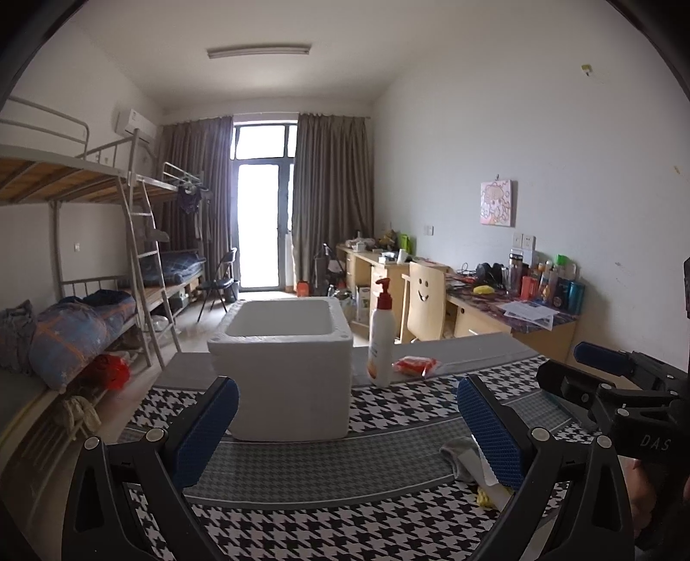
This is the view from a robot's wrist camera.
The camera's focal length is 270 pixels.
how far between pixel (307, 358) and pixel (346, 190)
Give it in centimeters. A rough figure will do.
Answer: Just about 378 cm.
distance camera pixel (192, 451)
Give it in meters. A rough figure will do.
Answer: The camera is 0.06 m from pixel (192, 451).
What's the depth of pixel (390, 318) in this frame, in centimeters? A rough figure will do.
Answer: Depth: 45 cm.
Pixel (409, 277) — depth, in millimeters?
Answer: The depth is 1502 mm.
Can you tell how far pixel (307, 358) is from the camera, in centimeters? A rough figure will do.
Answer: Around 29 cm.
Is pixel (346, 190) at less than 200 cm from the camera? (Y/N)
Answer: N.
